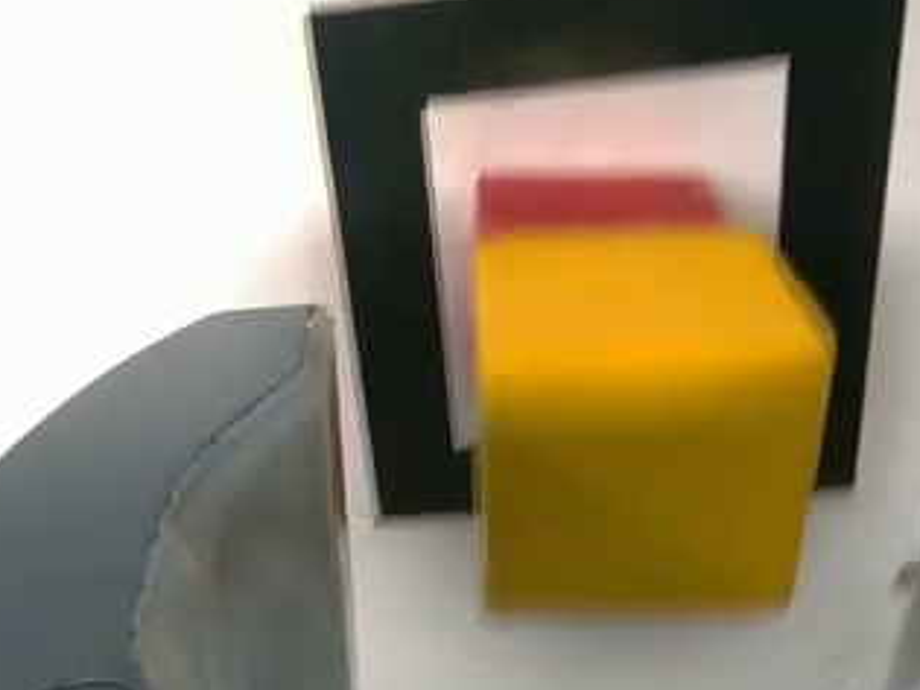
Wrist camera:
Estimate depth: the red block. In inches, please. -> 7.9
